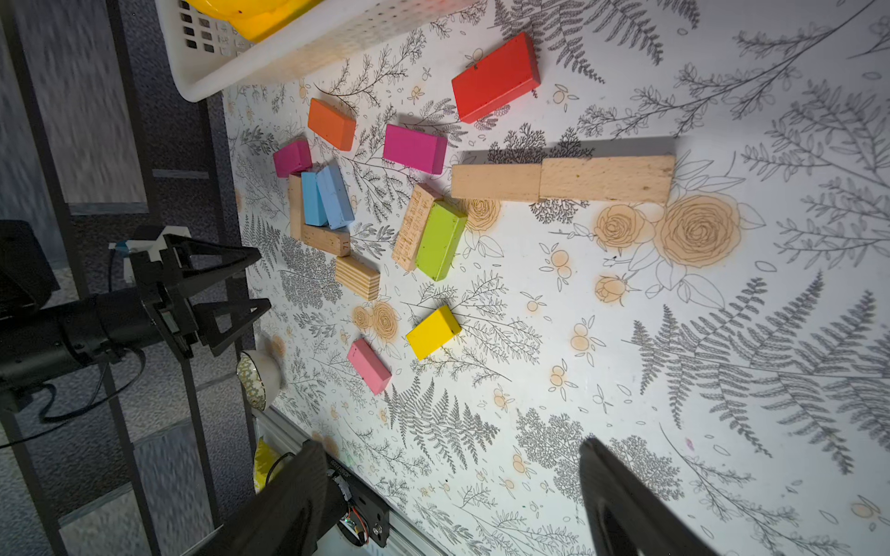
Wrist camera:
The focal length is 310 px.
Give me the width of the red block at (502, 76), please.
Maybe 34 mm.
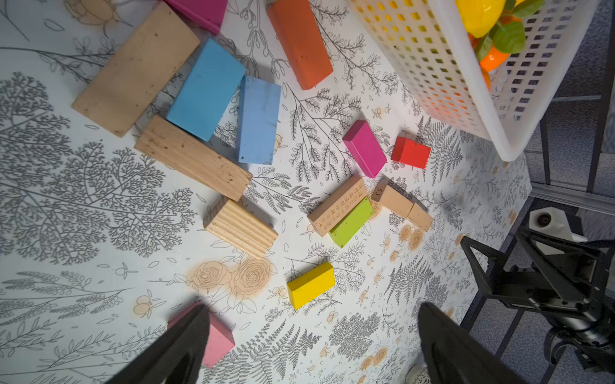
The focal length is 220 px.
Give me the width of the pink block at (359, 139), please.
Maybe 32 mm.
